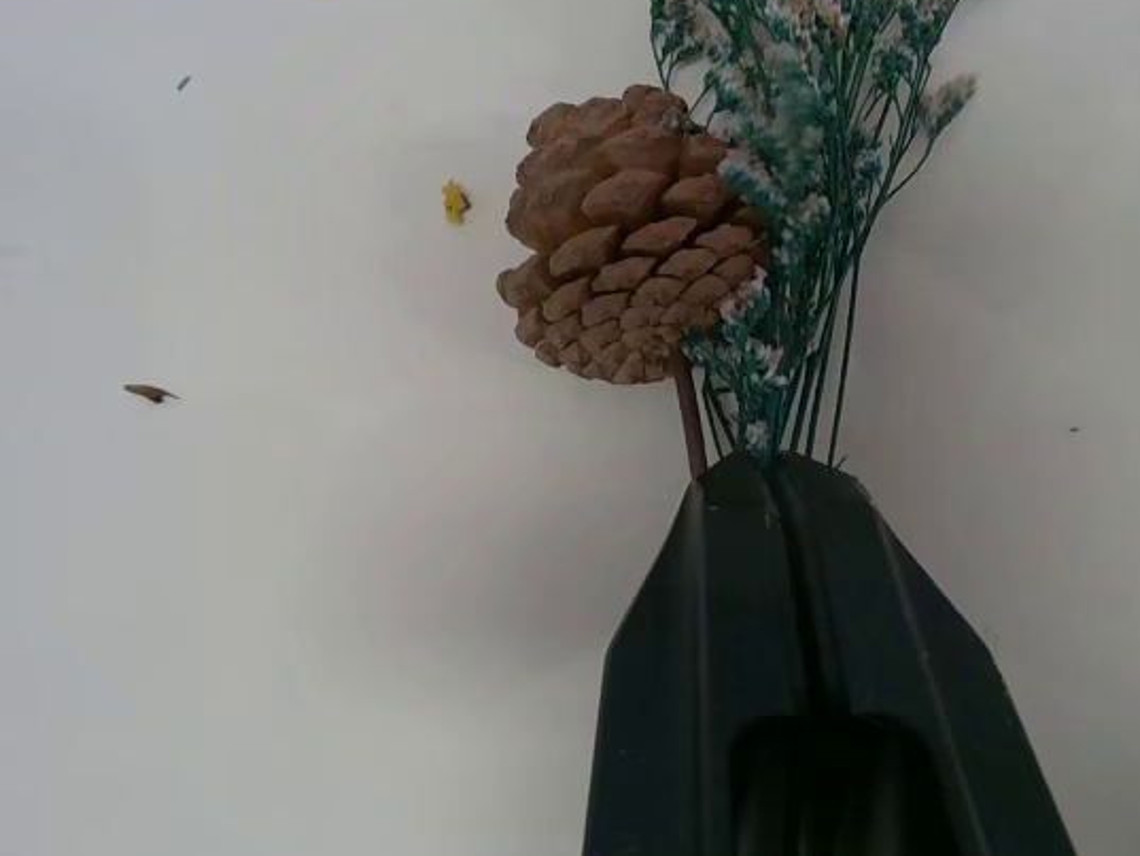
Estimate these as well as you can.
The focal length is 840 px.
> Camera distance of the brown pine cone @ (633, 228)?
Depth: 108 mm.
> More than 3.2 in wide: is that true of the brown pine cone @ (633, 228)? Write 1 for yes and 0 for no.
0
